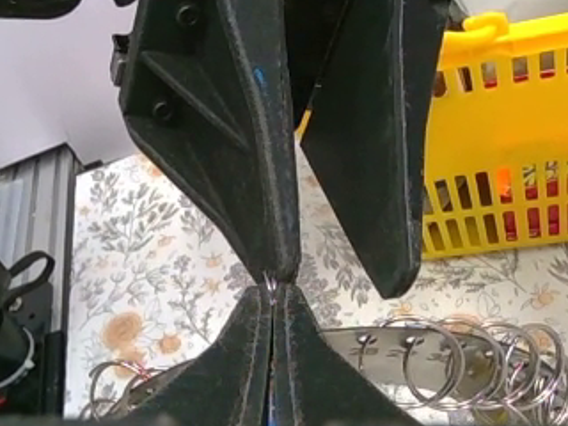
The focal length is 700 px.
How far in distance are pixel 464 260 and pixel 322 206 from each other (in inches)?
6.02

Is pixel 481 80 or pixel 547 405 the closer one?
pixel 481 80

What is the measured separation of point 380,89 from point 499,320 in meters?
0.398

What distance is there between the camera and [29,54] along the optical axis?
786 mm

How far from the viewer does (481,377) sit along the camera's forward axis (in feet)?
1.613

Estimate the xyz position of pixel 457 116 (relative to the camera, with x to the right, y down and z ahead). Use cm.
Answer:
(11.3, -6.3, 45.4)

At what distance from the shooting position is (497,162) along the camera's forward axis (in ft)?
1.596

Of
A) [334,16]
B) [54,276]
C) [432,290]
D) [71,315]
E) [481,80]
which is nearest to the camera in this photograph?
[334,16]

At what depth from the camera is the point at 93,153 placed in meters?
0.894

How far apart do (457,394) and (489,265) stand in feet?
0.419

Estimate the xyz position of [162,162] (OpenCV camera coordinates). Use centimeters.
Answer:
(-3.4, -1.4, 19.5)

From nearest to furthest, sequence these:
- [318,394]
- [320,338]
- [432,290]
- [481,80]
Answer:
[318,394], [320,338], [481,80], [432,290]

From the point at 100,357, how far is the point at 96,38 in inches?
14.60

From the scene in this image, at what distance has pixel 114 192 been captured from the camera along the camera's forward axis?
31.08 inches

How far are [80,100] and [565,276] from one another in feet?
1.906

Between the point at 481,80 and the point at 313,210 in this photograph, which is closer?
the point at 481,80

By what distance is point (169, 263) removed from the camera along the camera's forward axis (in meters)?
0.684

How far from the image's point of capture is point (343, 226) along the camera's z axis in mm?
196

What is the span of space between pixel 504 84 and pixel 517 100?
0.017m

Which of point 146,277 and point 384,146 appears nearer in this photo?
point 384,146

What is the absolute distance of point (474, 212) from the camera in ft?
1.744

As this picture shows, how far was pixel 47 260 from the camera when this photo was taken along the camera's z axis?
0.702 m

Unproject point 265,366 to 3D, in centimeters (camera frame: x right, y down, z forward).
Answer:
(-0.3, 2.2, 9.9)
